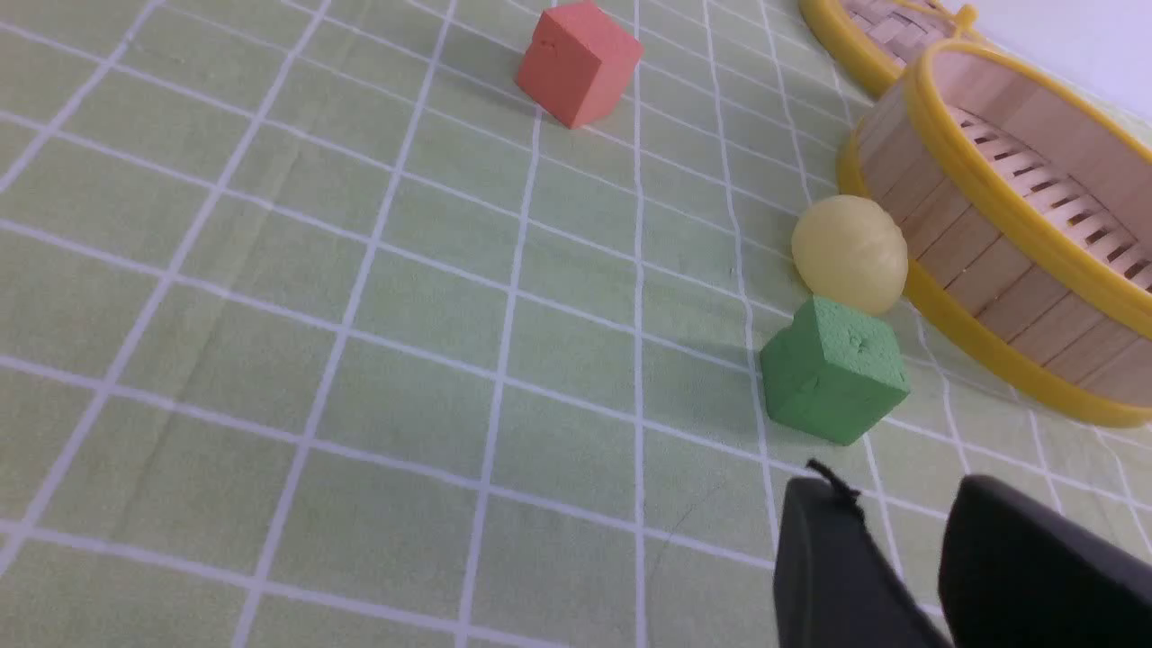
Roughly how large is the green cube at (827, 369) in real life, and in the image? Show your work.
True span ≈ 5.1 cm
Edges: (765, 346), (903, 399)
Span in pixels = sqrt((903 - 765)^2 + (399 - 346)^2) = 148 px
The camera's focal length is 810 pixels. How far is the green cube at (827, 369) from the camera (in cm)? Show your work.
Distance from the camera = focal length * true span / span in pixels = 810 * 5.1 / 148 = 27.9 cm
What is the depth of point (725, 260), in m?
0.34
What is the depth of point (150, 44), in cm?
27.5
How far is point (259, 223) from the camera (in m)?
0.25
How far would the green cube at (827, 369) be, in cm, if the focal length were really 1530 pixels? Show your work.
Distance from the camera = focal length * true span / span in pixels = 1530 * 5.1 / 148 = 52.7 cm
